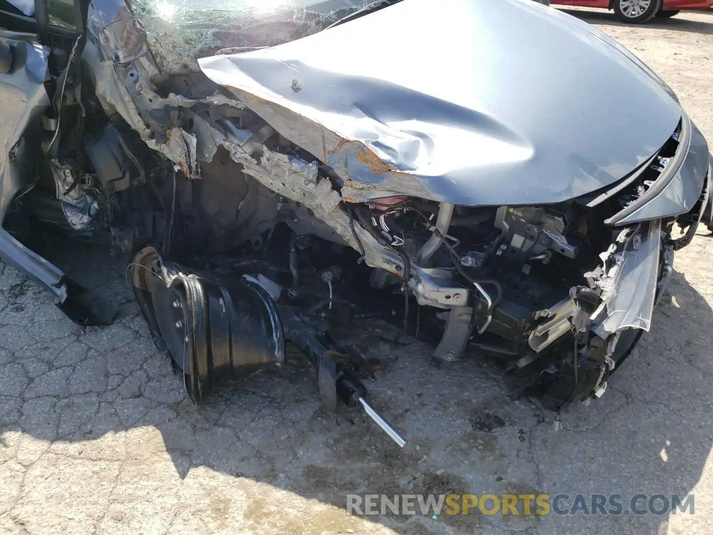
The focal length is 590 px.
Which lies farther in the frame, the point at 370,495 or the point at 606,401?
the point at 606,401

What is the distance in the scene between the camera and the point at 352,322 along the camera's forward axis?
3.22 m

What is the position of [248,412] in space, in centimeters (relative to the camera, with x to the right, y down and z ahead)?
(-50, 67, 273)

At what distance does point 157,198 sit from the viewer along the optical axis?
327 cm

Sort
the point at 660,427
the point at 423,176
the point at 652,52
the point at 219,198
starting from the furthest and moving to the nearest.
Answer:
the point at 652,52, the point at 219,198, the point at 660,427, the point at 423,176

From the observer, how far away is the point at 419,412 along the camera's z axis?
2.73 metres

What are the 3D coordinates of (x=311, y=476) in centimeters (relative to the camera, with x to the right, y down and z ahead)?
(-18, 86, 243)

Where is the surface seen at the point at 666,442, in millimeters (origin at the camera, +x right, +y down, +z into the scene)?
(1365, 768, 2605)

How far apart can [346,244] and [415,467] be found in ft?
3.86

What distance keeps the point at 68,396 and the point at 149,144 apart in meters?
1.25

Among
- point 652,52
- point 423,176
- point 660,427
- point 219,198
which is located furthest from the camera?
point 652,52

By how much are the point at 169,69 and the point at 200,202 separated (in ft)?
2.48

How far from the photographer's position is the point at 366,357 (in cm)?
303

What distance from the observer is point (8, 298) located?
3.43 m

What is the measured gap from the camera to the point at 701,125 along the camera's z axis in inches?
225

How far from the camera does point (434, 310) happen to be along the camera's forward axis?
116 inches

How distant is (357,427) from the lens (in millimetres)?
2656

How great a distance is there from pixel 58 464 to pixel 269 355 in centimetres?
98

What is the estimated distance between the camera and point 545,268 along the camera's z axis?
2.64 metres

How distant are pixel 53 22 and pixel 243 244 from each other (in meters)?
1.54

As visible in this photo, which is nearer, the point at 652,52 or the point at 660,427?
the point at 660,427

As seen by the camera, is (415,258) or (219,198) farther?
(219,198)

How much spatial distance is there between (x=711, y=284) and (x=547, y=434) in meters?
1.75
